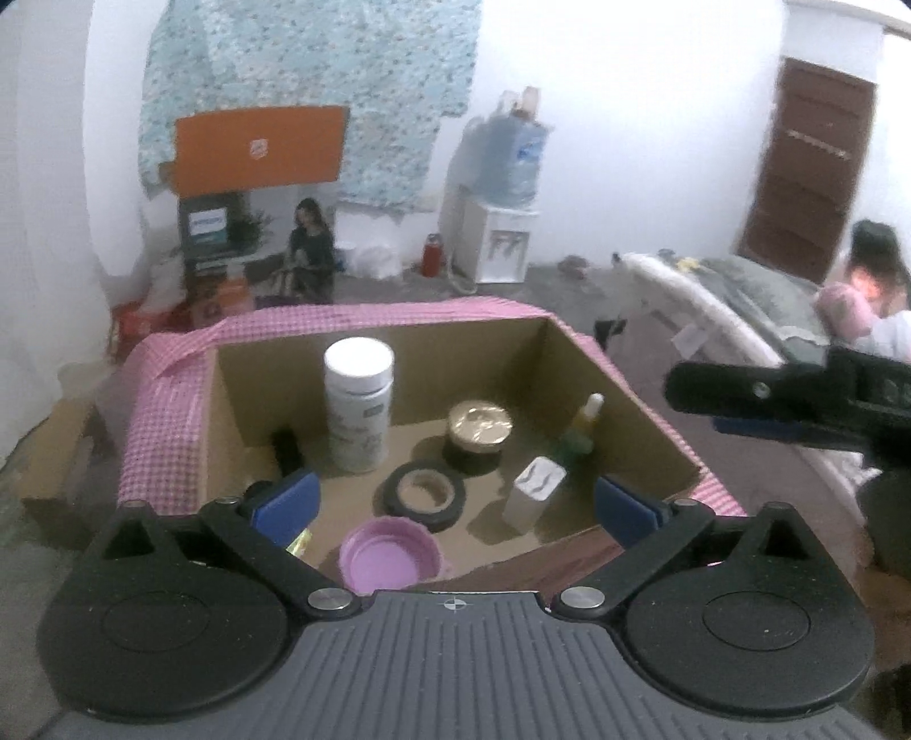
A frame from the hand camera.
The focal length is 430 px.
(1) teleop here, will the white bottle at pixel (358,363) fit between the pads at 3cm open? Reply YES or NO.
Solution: NO
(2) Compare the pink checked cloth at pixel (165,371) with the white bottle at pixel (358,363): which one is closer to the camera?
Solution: The white bottle
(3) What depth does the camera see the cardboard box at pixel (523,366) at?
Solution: About 41.9cm
